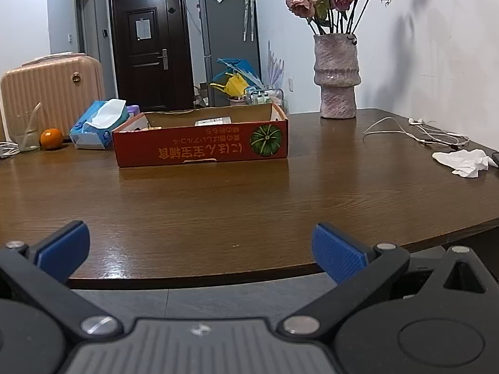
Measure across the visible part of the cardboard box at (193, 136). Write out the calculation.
Real size ≈ 32.3 cm
Endpoints: (113, 142), (288, 129)
Size in the image = √((288 - 113)² + (142 - 129)²) = 175 px
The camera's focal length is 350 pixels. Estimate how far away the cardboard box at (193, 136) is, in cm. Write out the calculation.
Depth = focal length × real size / size in the image = 350 × 32.3 / 175 = 64.6 cm
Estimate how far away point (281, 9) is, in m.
2.292
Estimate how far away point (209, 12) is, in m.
3.296
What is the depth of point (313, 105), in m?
1.806
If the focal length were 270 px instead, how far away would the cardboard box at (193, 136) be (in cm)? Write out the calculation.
Depth = focal length × real size / size in the image = 270 × 32.3 / 175 = 49.8 cm
